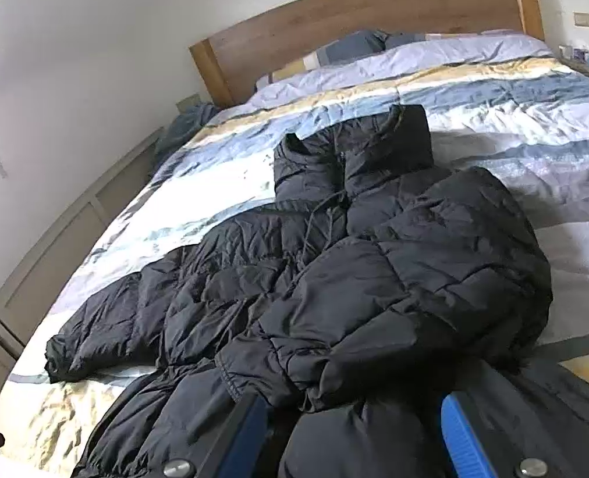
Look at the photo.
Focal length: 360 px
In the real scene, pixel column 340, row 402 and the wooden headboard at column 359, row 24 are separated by 1853mm, point to point.
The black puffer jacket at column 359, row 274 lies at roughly 319mm from the camera.
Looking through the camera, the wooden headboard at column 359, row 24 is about 1593mm away.
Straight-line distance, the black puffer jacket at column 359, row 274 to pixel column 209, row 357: 193mm.
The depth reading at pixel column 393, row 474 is 180mm.
